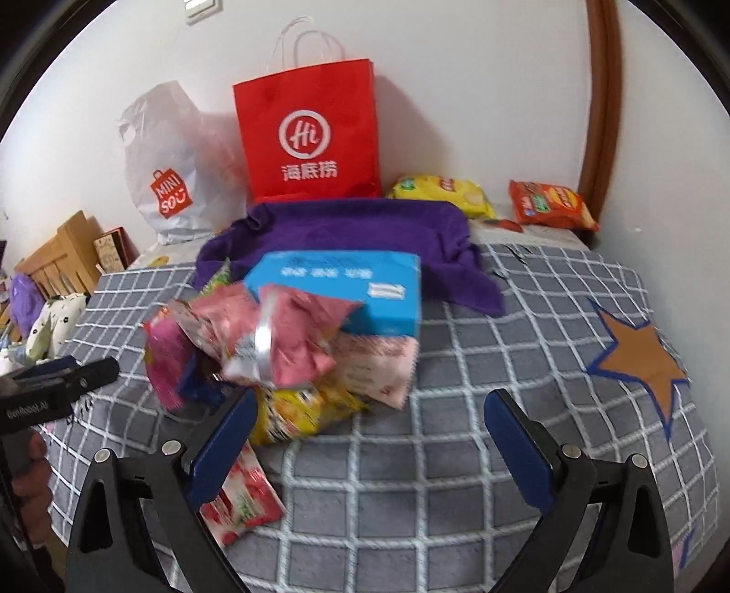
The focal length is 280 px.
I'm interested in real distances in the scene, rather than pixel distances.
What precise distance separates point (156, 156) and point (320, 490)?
54.2 cm

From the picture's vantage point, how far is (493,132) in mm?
429

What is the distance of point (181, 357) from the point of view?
17.6 centimetres

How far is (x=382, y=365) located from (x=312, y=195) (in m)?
0.356

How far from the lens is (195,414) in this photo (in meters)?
0.189

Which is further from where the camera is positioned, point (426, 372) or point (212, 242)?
point (212, 242)

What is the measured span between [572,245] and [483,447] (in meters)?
0.409

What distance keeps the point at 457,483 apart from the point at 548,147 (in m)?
0.615

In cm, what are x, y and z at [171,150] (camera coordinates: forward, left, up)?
(32.7, 33.8, 27.0)

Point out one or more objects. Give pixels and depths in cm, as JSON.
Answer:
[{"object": "purple towel", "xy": [356, 232], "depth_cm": 40.3}, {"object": "blue box", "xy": [365, 287], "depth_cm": 21.4}, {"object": "strawberry packet", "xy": [242, 501], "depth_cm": 12.8}, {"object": "pale pink bag", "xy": [283, 337], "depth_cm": 14.7}, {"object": "yellow bag", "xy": [301, 410], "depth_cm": 15.5}]

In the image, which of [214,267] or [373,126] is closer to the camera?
[214,267]

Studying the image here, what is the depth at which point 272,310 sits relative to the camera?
15.1 cm

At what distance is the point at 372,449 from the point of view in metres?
0.171

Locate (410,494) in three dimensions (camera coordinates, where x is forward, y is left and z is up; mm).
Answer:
(144, -24, -113)

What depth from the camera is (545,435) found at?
0.069 m

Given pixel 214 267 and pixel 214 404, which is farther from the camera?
pixel 214 267

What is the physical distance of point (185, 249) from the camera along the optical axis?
0.433m

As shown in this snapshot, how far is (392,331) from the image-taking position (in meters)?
0.203
